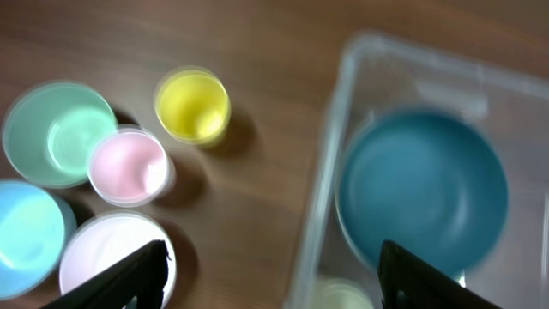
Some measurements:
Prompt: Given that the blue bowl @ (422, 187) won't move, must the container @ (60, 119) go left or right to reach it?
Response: right

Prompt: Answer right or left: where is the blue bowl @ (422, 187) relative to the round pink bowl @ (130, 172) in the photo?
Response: right

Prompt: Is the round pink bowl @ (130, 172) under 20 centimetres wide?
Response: yes

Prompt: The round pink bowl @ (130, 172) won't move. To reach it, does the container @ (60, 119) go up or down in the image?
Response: down

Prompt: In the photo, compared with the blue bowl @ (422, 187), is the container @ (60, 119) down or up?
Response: up

